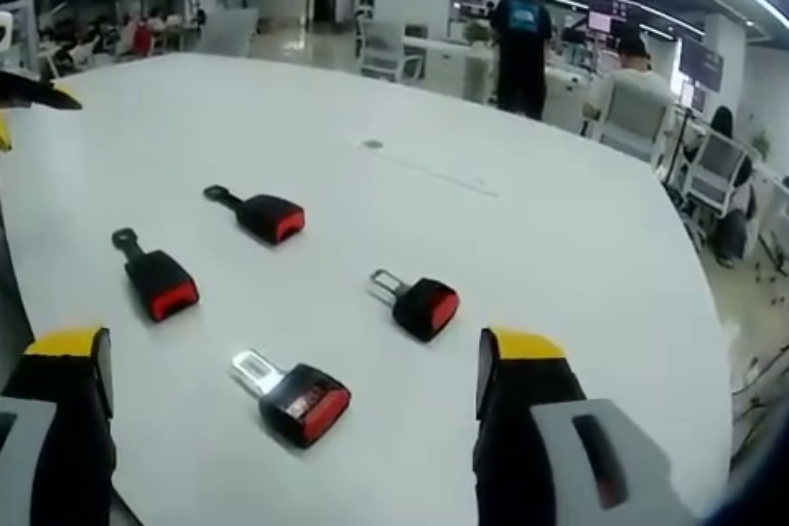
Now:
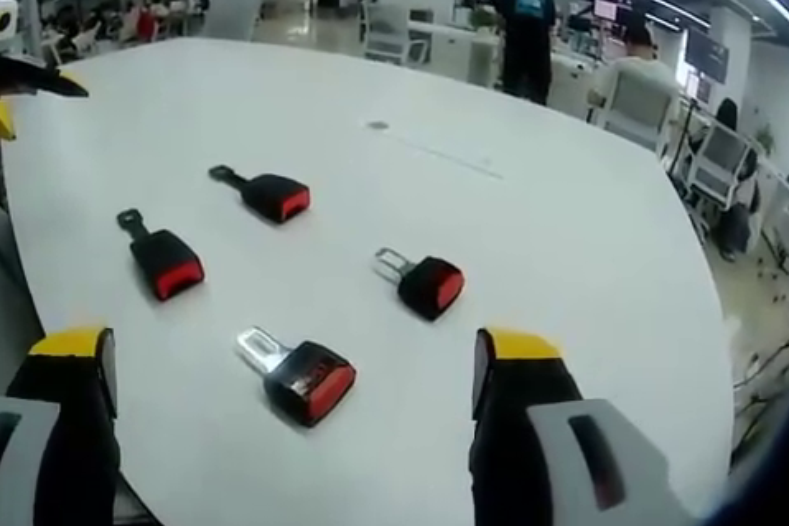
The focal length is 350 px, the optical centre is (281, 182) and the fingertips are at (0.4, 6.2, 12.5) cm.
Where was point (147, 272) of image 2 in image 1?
[142, 293]
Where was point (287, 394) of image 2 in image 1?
[282, 416]
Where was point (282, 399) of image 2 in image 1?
[277, 422]
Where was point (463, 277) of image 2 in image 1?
[458, 298]
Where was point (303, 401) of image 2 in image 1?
[298, 423]
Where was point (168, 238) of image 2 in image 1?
[163, 258]
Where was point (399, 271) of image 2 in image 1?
[394, 292]
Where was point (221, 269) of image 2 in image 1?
[216, 290]
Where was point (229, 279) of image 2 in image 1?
[223, 301]
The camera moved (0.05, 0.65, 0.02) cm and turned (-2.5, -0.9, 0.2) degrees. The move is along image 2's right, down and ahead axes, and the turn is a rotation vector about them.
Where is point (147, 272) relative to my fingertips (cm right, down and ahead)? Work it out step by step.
Same point in image 1: (142, 293)
Lens distortion: too large to triangulate
Depth ≈ 28.5 cm
Right of the camera ≈ -11.8 cm
Down from the camera ≈ 7.9 cm
From the fingertips = (right, down, depth) - fingertips = (-11.8, 7.9, 28.5) - (0.4, 6.2, 12.5) = (-12.2, 1.7, 16.0) cm
Between the fingers? no
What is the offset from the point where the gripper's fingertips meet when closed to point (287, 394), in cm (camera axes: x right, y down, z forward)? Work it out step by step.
Same point in image 1: (282, 416)
Lens distortion: too large to triangulate
Depth ≈ 19.5 cm
Right of the camera ≈ 0.4 cm
Down from the camera ≈ 13.6 cm
From the fingertips = (right, down, depth) - fingertips = (0.4, 13.6, 19.5) - (0.4, 6.2, 12.5) = (0.0, 7.4, 7.0) cm
Between the fingers? no
